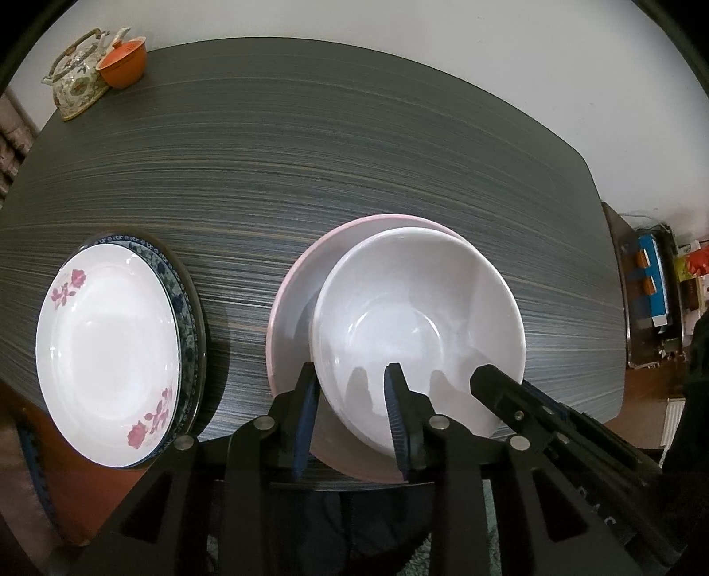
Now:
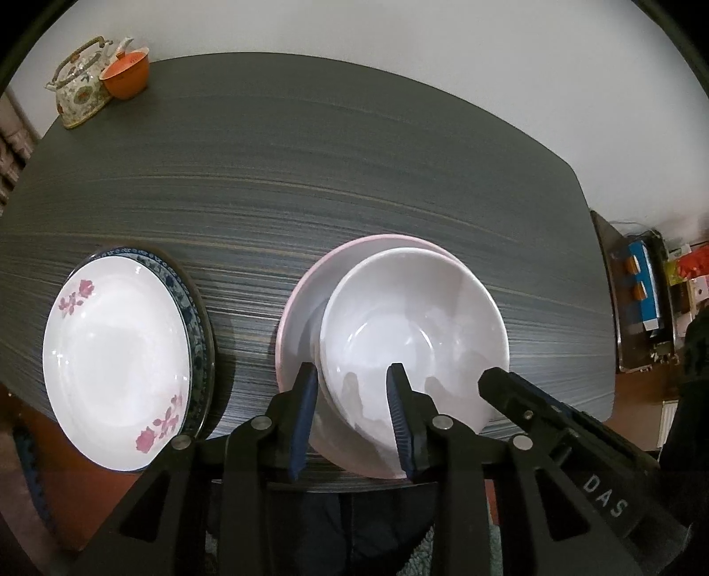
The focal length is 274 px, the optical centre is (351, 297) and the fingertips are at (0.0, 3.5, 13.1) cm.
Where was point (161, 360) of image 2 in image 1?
[151, 351]
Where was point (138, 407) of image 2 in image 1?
[129, 400]
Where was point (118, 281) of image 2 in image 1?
[109, 269]
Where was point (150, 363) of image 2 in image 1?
[141, 354]
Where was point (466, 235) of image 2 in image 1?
[475, 220]
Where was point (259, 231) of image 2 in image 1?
[255, 215]
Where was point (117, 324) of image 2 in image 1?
[108, 313]
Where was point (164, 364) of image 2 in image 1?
[154, 355]
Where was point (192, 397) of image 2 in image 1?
[182, 390]
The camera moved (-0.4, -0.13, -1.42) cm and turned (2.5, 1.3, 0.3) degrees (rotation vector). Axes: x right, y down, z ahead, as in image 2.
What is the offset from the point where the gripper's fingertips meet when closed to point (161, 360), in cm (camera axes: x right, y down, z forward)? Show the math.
Same point in image 1: (151, 351)
Lens distortion: too large to triangulate
Depth ~ 17.2 cm
Right of the camera ~ -14.8 cm
Down from the camera ~ 4.9 cm
Offset = (right, down, depth) - fingertips = (-14.8, 4.9, 17.2) - (0.0, 3.5, 13.1) = (-14.8, 1.4, 4.1) cm
If I closed now, would that point be between the fingertips? no
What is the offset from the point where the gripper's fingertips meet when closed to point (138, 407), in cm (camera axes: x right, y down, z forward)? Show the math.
Same point in image 1: (129, 400)
Lens distortion: too large to triangulate
Depth ~ 15.9 cm
Right of the camera ~ -17.3 cm
Down from the camera ~ 8.9 cm
Offset = (right, down, depth) - fingertips = (-17.3, 8.9, 15.9) - (0.0, 3.5, 13.1) = (-17.3, 5.4, 2.8) cm
If I closed now, would that point be between the fingertips? no
